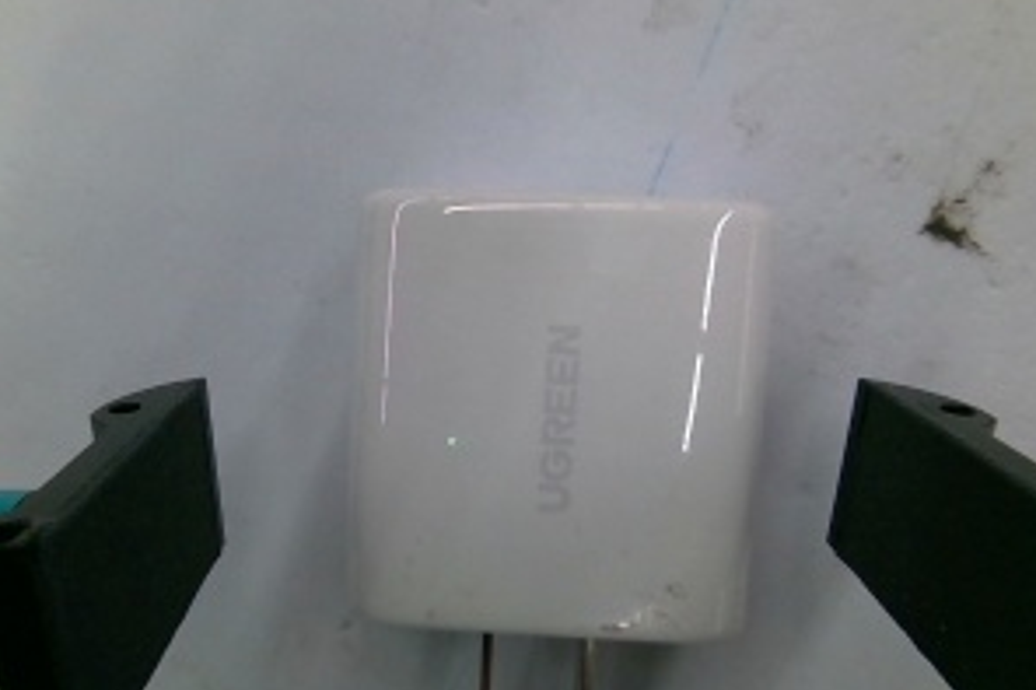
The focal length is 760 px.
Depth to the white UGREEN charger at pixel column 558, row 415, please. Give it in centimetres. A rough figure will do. 8
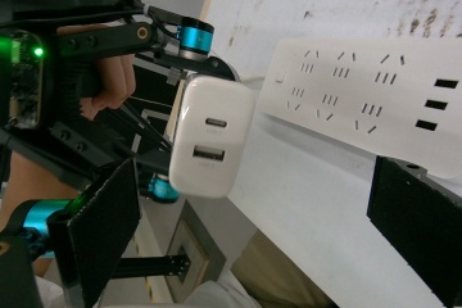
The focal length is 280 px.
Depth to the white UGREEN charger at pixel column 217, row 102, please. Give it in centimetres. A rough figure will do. 10
